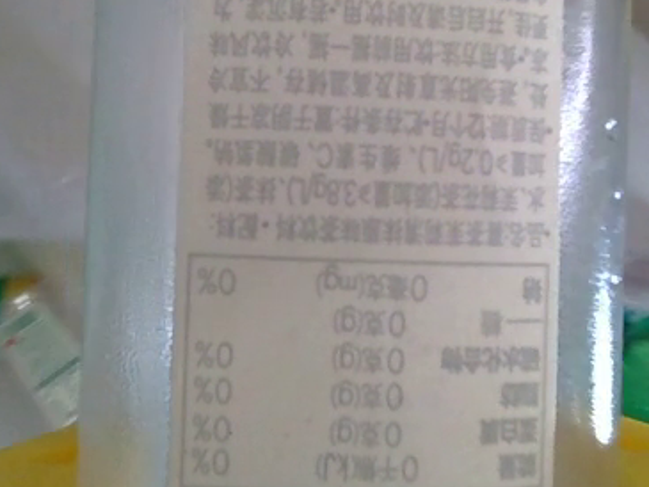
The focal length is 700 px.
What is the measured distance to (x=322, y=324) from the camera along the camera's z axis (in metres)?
0.058

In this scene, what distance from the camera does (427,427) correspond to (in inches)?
2.31

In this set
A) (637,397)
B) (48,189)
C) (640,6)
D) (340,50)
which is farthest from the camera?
(640,6)

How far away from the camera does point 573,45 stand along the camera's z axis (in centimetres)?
6.1

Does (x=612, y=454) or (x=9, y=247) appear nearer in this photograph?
(x=612, y=454)

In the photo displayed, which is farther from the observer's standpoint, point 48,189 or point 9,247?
point 9,247

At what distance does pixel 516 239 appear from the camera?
0.197ft

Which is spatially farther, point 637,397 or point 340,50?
point 637,397

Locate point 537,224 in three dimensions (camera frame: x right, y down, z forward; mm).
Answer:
(18, -2, 60)

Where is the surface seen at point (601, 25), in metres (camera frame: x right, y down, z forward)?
(0.025, -0.020, 0.062)

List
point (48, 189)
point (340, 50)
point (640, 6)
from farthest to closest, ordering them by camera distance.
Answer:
point (640, 6) > point (48, 189) > point (340, 50)

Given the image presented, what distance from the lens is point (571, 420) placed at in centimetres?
6.2

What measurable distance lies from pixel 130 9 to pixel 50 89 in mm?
156

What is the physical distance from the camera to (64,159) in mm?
225

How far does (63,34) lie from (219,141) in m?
0.150

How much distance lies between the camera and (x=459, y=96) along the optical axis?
58 millimetres

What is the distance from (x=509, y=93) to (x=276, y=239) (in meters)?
0.024

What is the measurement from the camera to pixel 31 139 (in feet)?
0.718

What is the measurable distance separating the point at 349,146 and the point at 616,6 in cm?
2.9

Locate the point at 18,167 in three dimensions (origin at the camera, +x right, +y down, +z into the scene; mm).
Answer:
(-100, -25, 227)

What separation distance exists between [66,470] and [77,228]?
0.176m

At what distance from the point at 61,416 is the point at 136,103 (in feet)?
1.061

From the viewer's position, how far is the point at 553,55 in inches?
2.37
